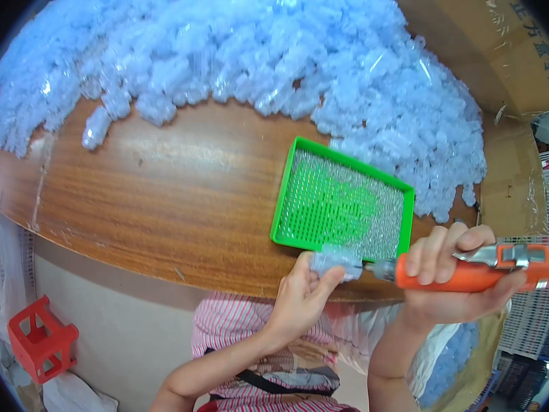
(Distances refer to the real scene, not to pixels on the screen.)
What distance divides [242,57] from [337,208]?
28.0 centimetres

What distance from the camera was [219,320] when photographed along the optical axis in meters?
0.341

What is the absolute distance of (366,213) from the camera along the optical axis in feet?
1.064

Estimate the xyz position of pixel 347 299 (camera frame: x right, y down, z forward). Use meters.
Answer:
(0.123, 0.156, 0.314)

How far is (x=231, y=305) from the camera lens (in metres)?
0.343

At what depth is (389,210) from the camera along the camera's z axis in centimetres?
33.6

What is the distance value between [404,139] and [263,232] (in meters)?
0.290

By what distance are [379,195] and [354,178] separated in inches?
2.34

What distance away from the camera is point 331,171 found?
0.319 metres

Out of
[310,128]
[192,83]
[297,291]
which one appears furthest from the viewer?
[310,128]

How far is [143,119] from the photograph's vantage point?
0.873 ft

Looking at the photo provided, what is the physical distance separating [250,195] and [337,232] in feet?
0.466

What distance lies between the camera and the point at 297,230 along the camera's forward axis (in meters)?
0.298

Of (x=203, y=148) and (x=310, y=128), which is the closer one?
(x=203, y=148)

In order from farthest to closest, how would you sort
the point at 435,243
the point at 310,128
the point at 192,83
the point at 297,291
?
the point at 310,128 > the point at 192,83 > the point at 297,291 > the point at 435,243

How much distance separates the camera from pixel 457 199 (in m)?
0.428

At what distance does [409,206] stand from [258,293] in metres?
0.304

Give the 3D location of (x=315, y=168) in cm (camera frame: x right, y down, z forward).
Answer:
(6.2, -5.8, 31.3)

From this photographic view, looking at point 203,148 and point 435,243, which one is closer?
point 435,243

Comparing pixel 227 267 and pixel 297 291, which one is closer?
pixel 297 291

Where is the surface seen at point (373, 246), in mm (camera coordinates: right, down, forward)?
(167, 67, 320)

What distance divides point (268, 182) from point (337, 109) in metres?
0.177

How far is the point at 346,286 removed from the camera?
0.319m
